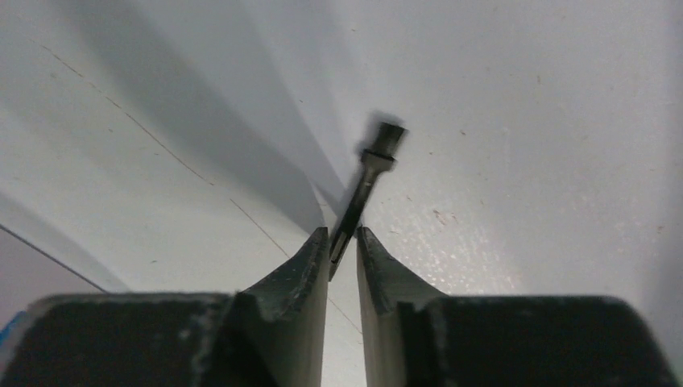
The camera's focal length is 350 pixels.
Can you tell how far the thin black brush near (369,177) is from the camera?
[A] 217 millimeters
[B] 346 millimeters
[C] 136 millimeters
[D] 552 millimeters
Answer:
C
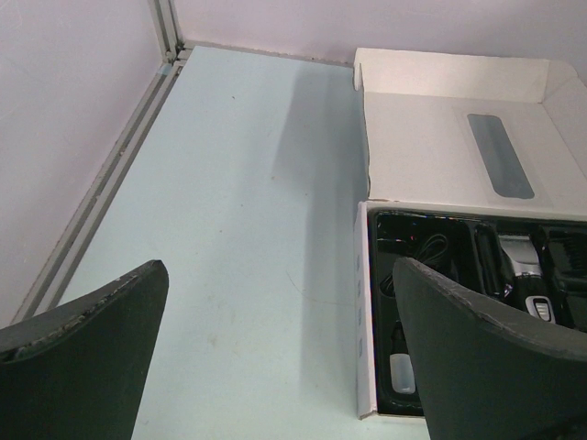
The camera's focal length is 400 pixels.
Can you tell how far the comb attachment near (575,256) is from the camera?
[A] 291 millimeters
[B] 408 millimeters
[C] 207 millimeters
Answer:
B
